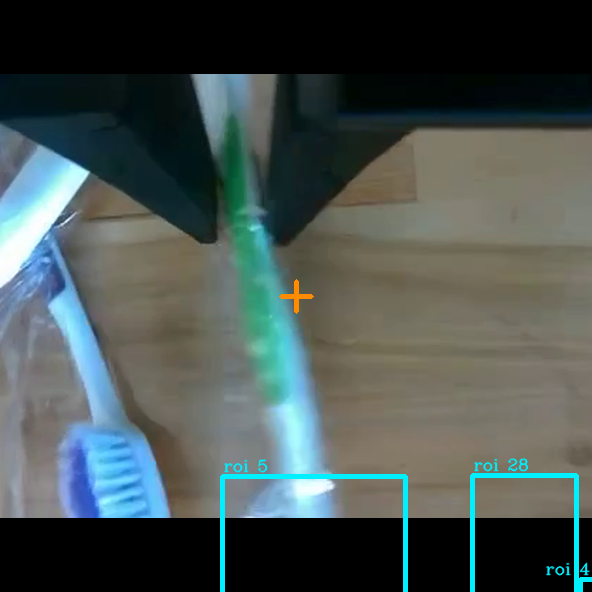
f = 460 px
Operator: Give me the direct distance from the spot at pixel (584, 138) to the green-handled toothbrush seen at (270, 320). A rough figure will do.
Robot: About 3 inches, straight-line.
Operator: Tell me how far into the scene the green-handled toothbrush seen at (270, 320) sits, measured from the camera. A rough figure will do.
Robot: That's 4 inches.
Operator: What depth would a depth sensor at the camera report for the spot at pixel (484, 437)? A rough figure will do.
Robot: Somewhere near 4 inches.
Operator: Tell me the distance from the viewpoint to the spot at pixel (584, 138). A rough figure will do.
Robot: 4 inches, roughly.
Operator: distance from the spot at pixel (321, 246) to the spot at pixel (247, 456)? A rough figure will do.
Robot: approx 2 inches
